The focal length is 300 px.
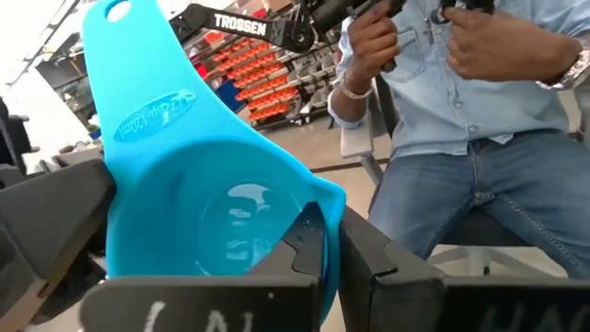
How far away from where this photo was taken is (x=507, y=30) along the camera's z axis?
0.400m

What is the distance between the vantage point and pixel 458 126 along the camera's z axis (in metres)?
0.734

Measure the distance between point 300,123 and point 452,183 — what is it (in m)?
2.801

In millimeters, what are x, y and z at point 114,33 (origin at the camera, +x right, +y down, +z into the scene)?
(-97, -72, 157)

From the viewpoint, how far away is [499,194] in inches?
27.59

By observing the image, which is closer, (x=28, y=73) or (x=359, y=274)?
(x=359, y=274)

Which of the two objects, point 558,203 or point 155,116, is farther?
point 558,203

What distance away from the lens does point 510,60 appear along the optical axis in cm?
41.5

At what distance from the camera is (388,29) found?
0.442 m

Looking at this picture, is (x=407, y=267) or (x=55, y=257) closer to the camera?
(x=407, y=267)

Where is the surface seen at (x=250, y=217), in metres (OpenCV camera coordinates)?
(-0.020, 0.020, 0.127)

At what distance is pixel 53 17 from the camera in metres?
3.549

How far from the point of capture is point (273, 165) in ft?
0.359

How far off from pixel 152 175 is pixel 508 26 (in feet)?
1.594

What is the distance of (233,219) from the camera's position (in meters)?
0.128

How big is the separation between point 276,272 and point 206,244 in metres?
0.077

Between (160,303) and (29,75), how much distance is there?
18.320ft

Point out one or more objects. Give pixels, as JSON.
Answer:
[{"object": "seated person", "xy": [461, 110]}]
